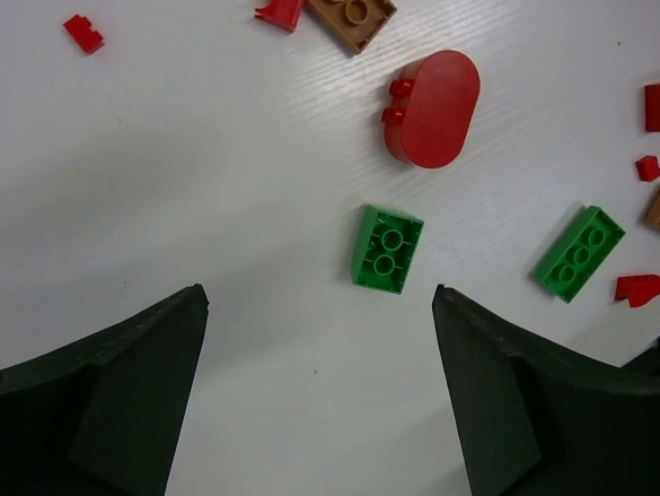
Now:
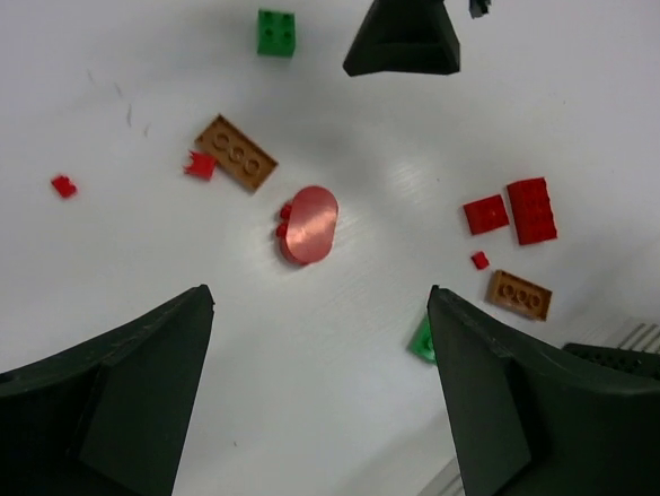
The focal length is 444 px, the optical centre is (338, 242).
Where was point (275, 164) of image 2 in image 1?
[391, 9]
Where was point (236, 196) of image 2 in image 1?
[328, 57]
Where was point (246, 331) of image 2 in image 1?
[334, 246]
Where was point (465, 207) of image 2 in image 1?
[647, 89]
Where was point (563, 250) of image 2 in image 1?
out of view
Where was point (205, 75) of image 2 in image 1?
out of view
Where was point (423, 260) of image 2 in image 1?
[573, 164]
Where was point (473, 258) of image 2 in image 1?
[639, 164]
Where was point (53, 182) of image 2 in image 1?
[68, 27]
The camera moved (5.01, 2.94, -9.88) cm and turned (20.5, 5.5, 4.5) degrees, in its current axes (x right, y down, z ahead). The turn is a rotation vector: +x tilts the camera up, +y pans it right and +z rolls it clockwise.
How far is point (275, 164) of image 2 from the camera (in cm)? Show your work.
Match in image 1: (391, 9)
Lens distortion: small
With the camera's turn undone = (391, 9) rotated by (-20.5, -5.5, -4.5) degrees = (334, 185)
Parallax in x = 334 - 275 = 59 px
Pixels from centre = 334 - 338 = -4 px
Depth = (focal length × move right - pixels from centre × move ahead) / parallax = (444 × 5.01 - (-4) × (-9.88)) / 59 = (2224.44 - 39.52) / 59 = 2184.92 / 59 = 37.0 cm
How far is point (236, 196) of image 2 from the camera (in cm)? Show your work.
Match in image 1: (328, 57)
Lens distortion: small
With the camera's turn undone = (328, 57) rotated by (-20.5, -5.5, -4.5) degrees = (280, 228)
Parallax in x = 280 - 236 = 44 px
Pixels from centre = 280 - 338 = -58 px
Depth = (focal length × move right - pixels from centre × move ahead) / parallax = (444 × 5.01 - (-58) × (-9.88)) / 44 = (2224.44 - 573.04) / 44 = 1651.4 / 44 = 37.5 cm
